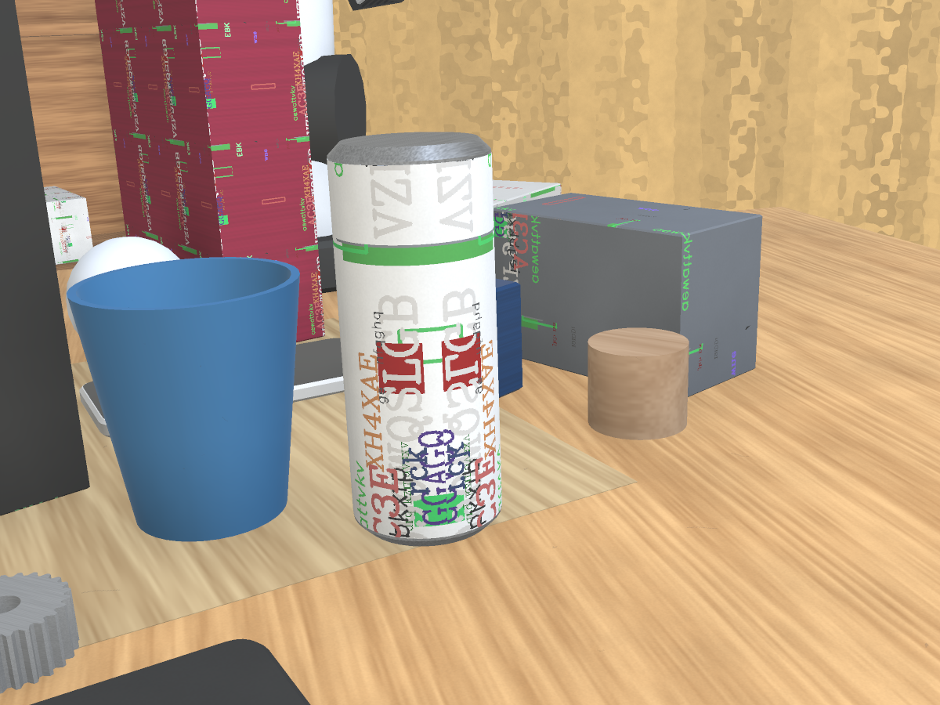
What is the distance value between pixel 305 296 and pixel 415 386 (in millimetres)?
272

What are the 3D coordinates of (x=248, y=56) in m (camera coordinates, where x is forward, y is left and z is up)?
(0.546, 0.114, 0.153)

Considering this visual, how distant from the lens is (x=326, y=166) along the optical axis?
2.329 ft

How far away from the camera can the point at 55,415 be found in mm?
400

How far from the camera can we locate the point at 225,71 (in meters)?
0.54

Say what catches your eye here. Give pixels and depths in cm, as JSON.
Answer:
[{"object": "can", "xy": [418, 332], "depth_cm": 33.3}, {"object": "box", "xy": [633, 278], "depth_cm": 48.8}]

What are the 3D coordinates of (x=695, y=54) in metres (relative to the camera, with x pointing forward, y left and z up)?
(3.179, -0.676, 0.895)

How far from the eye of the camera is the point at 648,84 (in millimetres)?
3236

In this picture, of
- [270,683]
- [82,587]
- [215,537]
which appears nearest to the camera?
[270,683]

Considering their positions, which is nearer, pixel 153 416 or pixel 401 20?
pixel 153 416

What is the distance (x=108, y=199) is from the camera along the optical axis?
1673 mm

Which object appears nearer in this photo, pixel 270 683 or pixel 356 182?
pixel 270 683

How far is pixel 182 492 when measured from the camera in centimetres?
36.0

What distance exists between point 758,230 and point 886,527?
0.18m

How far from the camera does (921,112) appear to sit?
308.1 centimetres

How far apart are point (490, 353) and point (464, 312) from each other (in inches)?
0.84

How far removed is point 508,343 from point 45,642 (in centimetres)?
25.8

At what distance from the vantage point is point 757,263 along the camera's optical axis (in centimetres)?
50.8
